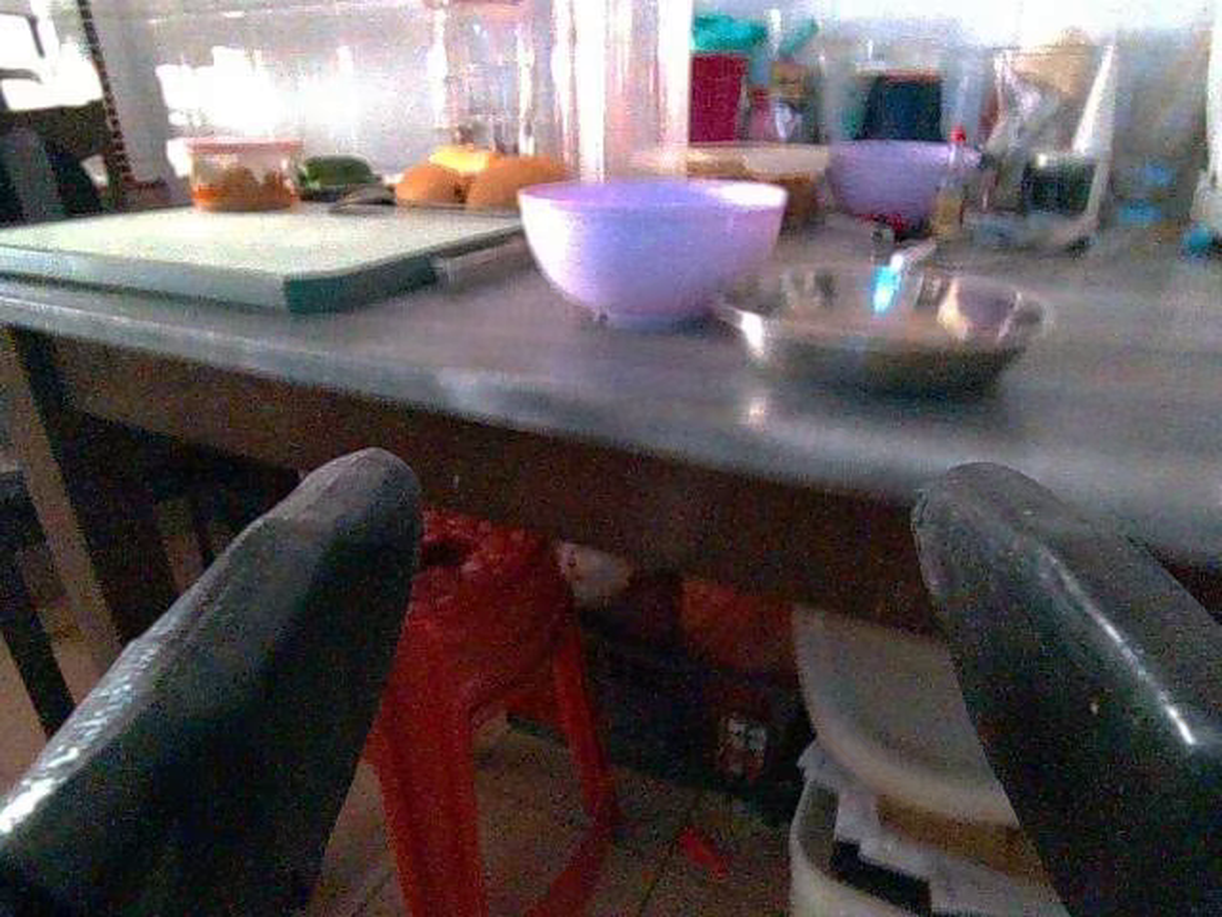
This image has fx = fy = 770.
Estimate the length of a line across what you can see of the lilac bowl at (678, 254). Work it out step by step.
Real size: about 12.4 cm
Edges: (533, 254), (770, 254)
Apparent size = 770 - 533 = 237 px
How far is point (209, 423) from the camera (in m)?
0.462
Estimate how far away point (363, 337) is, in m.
0.406
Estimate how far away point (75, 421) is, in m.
0.575
